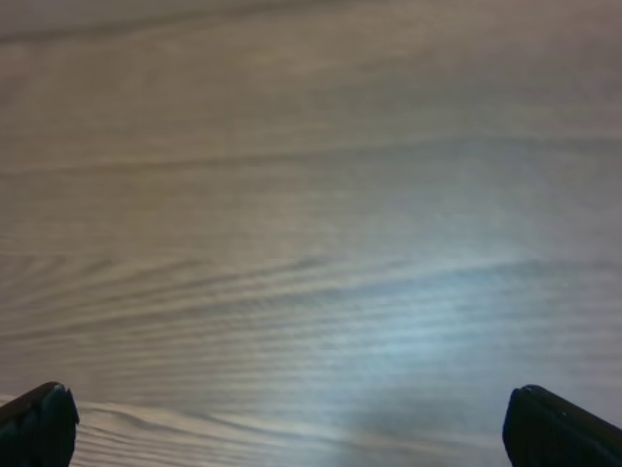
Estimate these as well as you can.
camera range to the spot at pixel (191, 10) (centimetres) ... 46.3
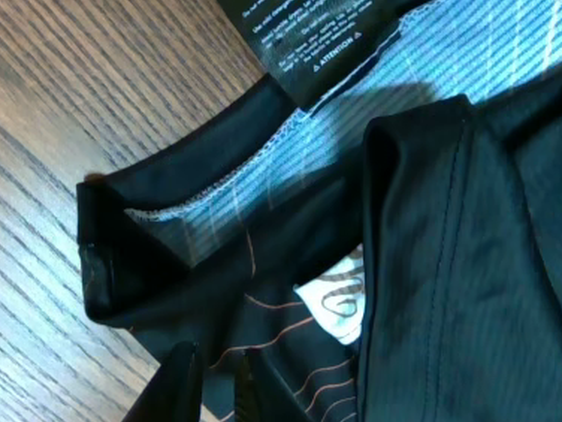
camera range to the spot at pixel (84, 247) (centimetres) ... 13.8
